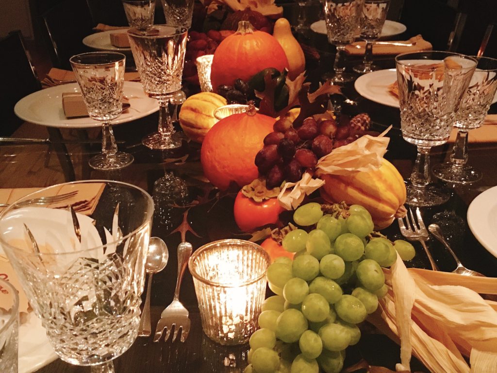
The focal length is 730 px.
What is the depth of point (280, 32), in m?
1.187
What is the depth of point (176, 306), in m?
0.649
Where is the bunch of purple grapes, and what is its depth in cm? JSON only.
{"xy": [305, 145], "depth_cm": 73.4}
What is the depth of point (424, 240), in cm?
74.0
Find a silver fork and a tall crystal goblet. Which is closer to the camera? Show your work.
Silver fork: at (176, 307), depth: about 64.8 cm
Tall crystal goblet: at (429, 110), depth: about 81.9 cm
Compare the depths: 64.8 < 81.9
Closer to the camera: silver fork
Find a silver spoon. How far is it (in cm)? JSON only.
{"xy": [151, 269], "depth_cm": 69.4}
